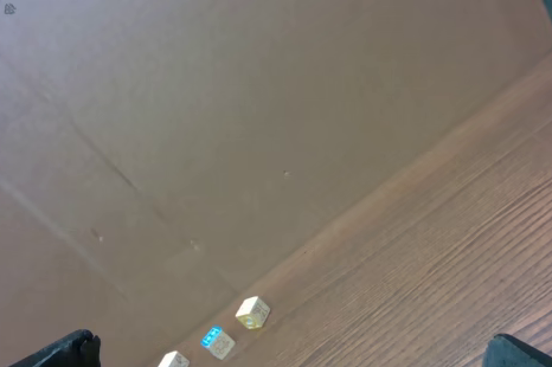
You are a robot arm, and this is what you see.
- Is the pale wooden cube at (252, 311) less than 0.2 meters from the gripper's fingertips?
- Nope
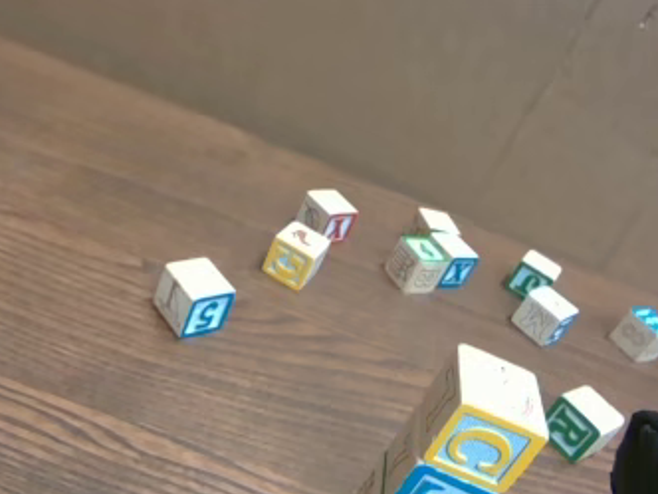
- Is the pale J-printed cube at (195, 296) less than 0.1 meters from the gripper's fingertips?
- Nope
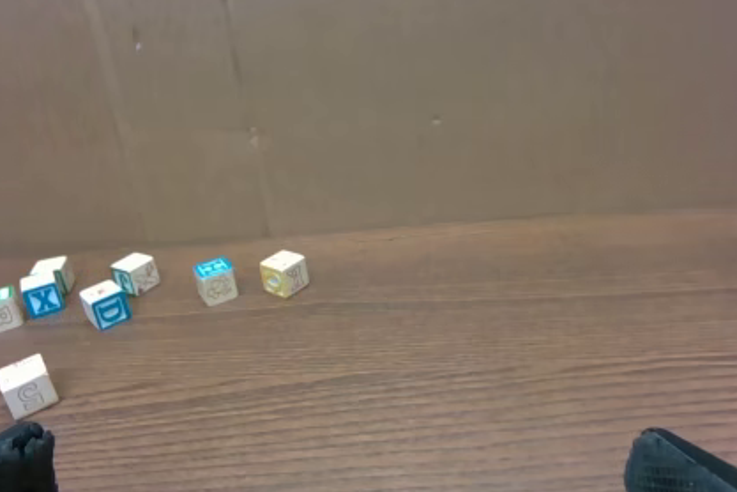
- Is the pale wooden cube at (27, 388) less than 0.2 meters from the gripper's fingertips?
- Nope
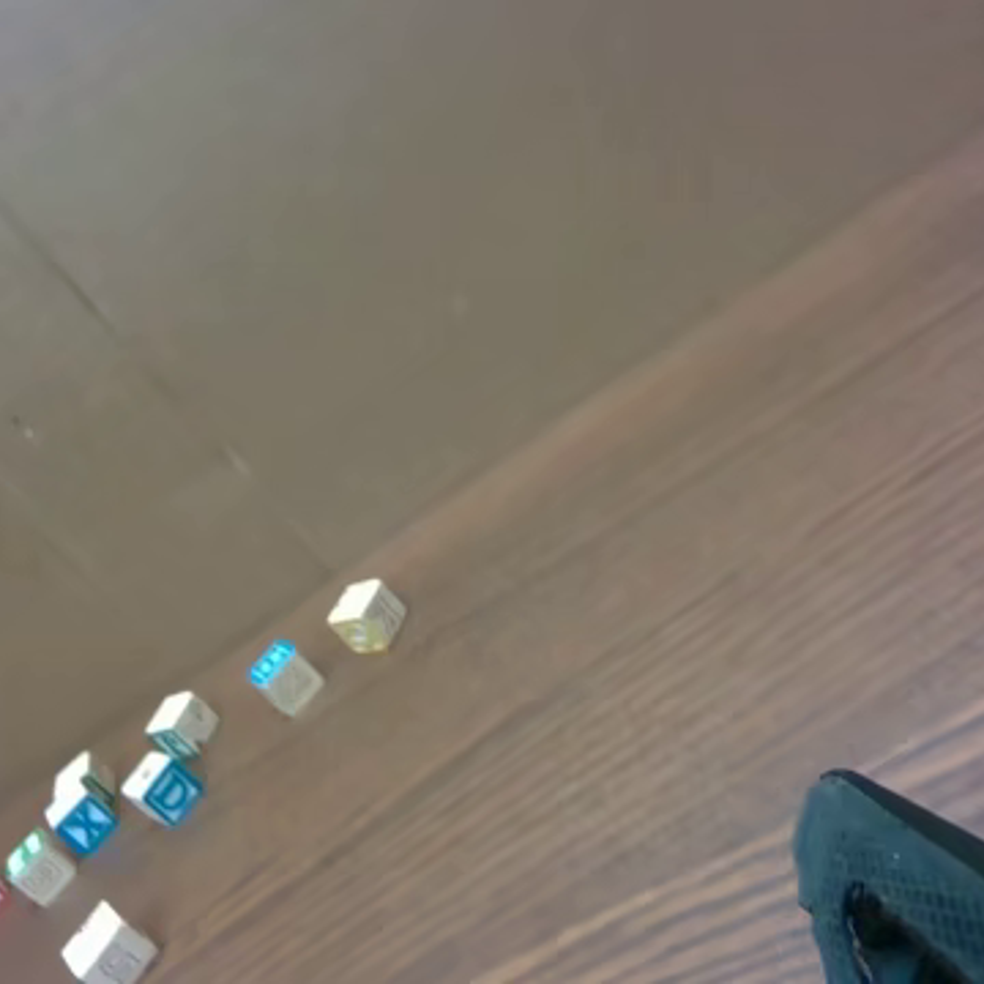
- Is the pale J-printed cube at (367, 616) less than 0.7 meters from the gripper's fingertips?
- Yep
